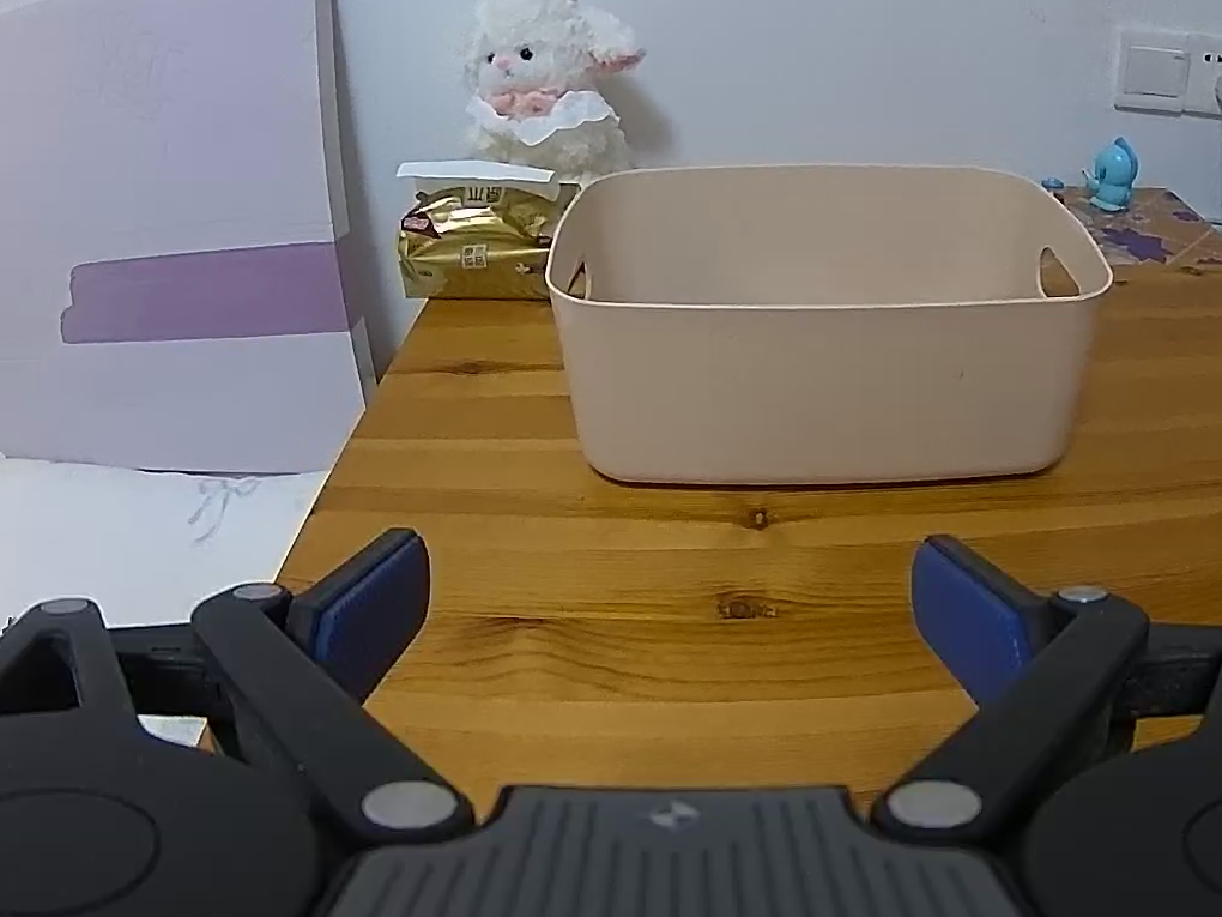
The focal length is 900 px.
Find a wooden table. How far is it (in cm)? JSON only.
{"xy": [833, 608], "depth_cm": 38.6}
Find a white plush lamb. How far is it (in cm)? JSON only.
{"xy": [545, 88], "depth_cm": 71.4}
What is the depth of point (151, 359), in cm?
82.6
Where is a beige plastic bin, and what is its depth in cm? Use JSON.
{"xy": [821, 374], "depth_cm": 40.6}
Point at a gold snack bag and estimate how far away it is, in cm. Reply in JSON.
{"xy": [473, 257], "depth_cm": 65.8}
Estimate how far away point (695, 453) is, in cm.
43.6
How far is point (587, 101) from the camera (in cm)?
72.3
